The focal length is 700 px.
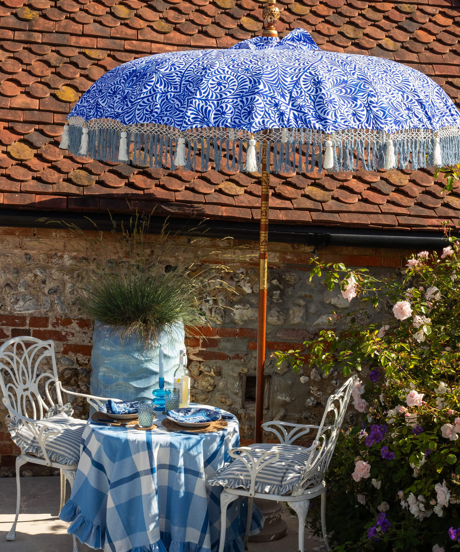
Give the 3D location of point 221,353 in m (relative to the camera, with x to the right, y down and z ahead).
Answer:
(-0.07, 0.58, 5.20)

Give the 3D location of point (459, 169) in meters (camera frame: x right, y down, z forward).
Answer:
(1.53, -0.71, 4.65)

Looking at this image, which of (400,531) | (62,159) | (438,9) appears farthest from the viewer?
(438,9)

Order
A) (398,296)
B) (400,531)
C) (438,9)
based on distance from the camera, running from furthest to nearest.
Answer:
1. (438,9)
2. (398,296)
3. (400,531)

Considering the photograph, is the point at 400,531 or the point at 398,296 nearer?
the point at 400,531

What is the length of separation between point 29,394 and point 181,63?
2.29 metres

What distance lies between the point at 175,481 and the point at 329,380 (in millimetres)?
2013

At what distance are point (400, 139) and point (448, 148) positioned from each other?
0.32 m

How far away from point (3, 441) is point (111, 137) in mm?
2404

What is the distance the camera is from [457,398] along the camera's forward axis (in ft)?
11.0

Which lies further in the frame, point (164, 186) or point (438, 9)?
point (438, 9)

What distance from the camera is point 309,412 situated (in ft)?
17.4

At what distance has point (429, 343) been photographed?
3699 mm

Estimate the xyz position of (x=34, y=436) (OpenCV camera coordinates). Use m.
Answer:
(-1.14, 0.94, 4.05)

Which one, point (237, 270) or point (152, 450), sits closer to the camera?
point (152, 450)

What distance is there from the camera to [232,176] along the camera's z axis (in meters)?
5.38

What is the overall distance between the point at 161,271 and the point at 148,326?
69cm

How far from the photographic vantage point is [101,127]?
3995mm

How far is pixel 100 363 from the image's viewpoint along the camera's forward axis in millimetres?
4586

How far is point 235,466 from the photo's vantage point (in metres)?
3.70

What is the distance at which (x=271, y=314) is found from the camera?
5238 millimetres

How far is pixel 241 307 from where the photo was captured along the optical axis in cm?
522

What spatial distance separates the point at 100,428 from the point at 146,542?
627mm
